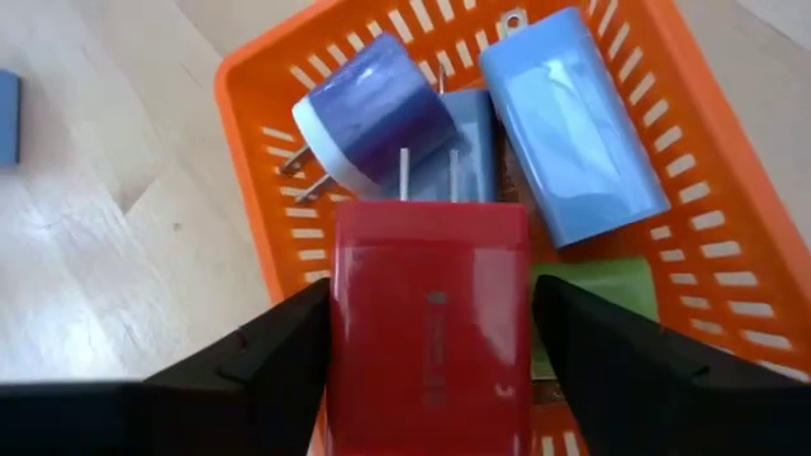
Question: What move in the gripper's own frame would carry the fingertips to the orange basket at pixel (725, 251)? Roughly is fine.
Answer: Shift 6 centimetres right, 2 centimetres up and 1 centimetre back.

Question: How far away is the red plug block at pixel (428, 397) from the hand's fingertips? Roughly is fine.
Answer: I'd put it at 3 centimetres.

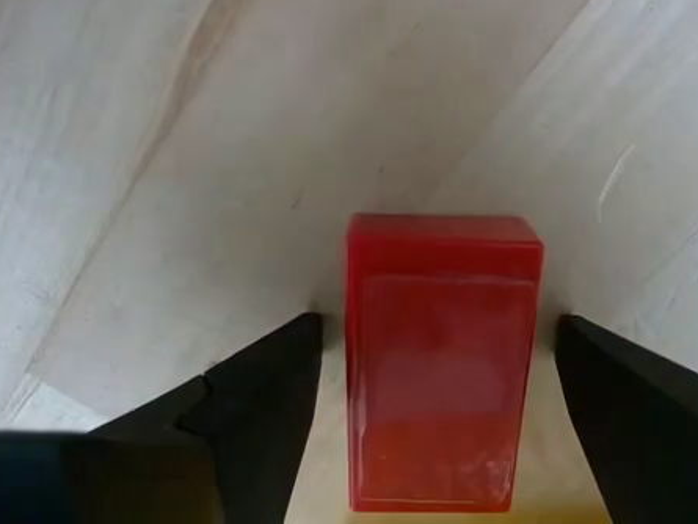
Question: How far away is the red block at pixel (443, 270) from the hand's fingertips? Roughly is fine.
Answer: I'd put it at 3 centimetres.

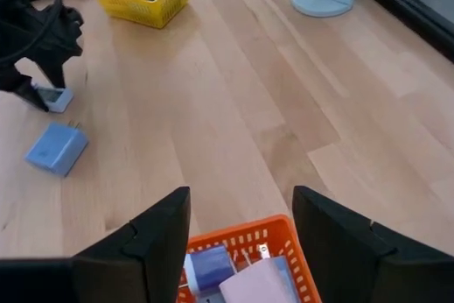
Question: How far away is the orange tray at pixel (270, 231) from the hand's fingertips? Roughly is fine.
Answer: I'd put it at 14 centimetres.

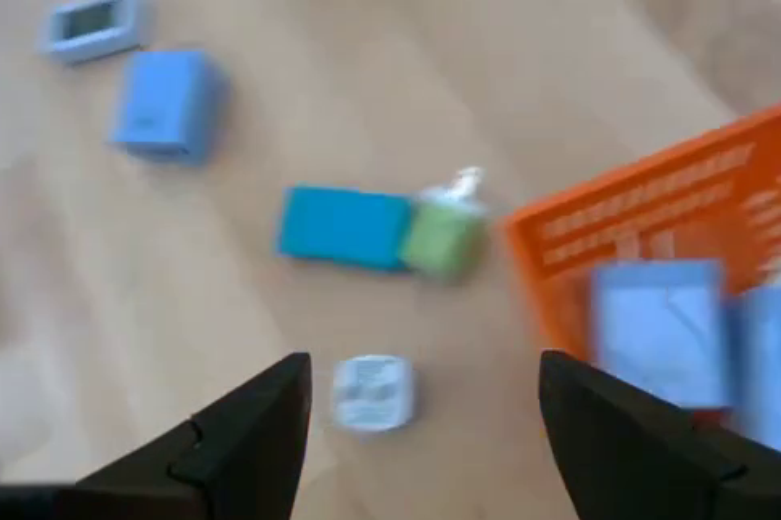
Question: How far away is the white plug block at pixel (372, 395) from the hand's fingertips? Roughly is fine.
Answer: I'd put it at 11 centimetres.

